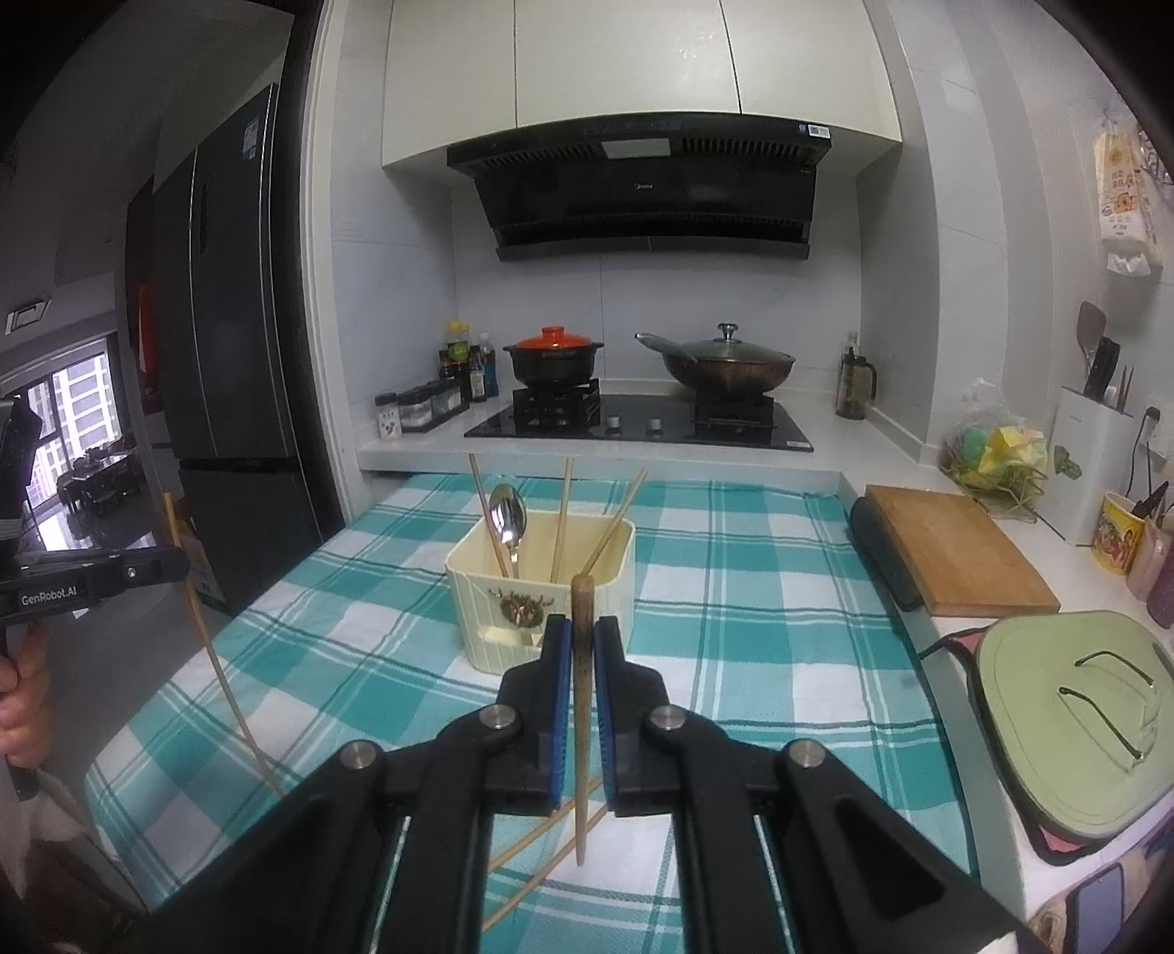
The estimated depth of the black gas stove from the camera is 1060 mm.
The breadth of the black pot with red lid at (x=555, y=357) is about 204 mm.
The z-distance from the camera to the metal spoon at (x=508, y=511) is 472 mm.
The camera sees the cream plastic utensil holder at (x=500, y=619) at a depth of 390 mm.
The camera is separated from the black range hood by 905 mm.
